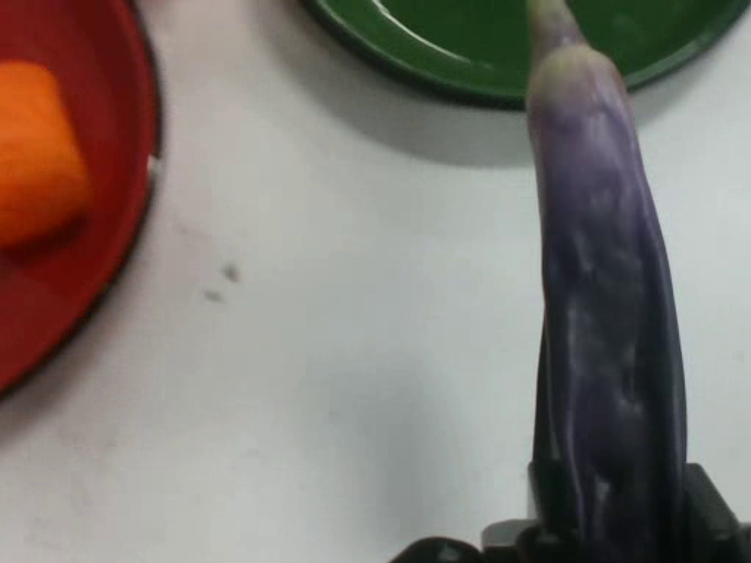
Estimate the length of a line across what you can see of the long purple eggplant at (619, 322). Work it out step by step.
True span ≈ 2.4 cm
Opposite edges: (546, 328), (675, 319)
Span in the image = √((675 − 546)² + (328 − 319)²) = 129 px
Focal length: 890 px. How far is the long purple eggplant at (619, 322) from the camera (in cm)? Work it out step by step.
Distance from the camera = focal length × true span ÷ span in the image = 890 × 2.4 ÷ 129 = 16.6 cm
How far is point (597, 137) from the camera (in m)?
0.17
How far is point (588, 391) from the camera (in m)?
0.16
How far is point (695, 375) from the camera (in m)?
0.35
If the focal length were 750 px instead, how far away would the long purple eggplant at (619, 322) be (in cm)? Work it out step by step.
Distance from the camera = focal length × true span ÷ span in the image = 750 × 2.4 ÷ 129 = 14.0 cm
